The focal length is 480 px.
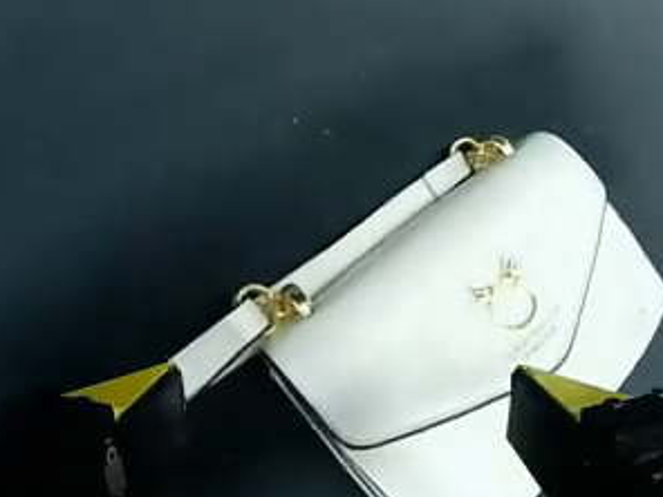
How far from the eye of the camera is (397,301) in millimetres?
195

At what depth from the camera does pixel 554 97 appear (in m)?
0.311

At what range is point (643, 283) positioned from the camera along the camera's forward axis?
0.765 feet

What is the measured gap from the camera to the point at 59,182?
21.1 cm

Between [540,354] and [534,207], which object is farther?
[534,207]

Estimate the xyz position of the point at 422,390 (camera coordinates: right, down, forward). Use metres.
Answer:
(0.036, 0.058, 0.185)

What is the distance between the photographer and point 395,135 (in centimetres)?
26.7

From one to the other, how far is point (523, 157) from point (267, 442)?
196 mm

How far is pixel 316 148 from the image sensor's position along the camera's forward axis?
0.828 feet

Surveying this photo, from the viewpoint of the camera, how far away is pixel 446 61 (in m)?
0.289

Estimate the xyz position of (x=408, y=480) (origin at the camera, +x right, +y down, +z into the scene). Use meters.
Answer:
(0.030, 0.095, 0.175)

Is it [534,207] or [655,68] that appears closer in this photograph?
[534,207]

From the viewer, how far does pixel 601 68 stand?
33.7cm

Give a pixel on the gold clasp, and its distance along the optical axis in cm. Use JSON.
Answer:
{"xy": [505, 301], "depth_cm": 20.3}

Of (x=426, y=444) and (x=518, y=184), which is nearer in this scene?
(x=426, y=444)

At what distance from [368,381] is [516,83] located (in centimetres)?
23.6

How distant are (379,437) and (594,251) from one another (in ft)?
0.481

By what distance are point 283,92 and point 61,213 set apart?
0.136 meters
